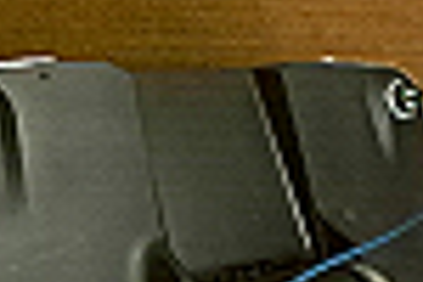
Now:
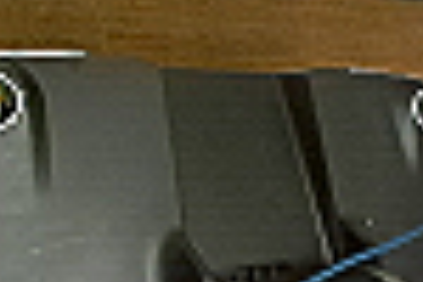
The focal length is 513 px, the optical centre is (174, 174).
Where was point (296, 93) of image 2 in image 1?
[268, 84]
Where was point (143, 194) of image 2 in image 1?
[121, 203]
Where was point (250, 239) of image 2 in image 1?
[231, 240]
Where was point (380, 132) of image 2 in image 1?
[356, 125]
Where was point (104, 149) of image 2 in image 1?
[78, 159]
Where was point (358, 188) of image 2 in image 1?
[336, 183]
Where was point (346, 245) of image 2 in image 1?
[327, 240]
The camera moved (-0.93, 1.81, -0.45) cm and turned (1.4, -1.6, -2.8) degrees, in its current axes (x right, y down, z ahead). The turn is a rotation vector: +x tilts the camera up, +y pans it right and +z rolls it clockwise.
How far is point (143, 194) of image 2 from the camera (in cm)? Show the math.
Same point in image 1: (121, 203)
Lens distortion: small
Without the rotation = (121, 203) rotated by (-1.4, 1.6, 2.8) degrees = (134, 213)
Parallax in y = 213 - 194 = 19 px
Pixels from centre = 213 - 174 = 39 px
Depth = (focal length * move down - pixels from centre * move ahead) / parallax = (513 * 1.81 - 39 * (-0.45)) / 19 = (928.53 - (-17.55)) / 19 = 946.08 / 19 = 49.8 cm
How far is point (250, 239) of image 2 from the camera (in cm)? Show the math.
Same point in image 1: (231, 240)
Lens distortion: small
Without the rotation = (231, 240) rotated by (-1.4, 1.6, 2.8) degrees = (242, 256)
Parallax in y = 256 - 239 = 17 px
Pixels from centre = 256 - 174 = 82 px
Depth = (focal length * move down - pixels from centre * move ahead) / parallax = (513 * 1.81 - 82 * (-0.45)) / 17 = (928.53 - (-36.9)) / 17 = 965.43 / 17 = 56.8 cm
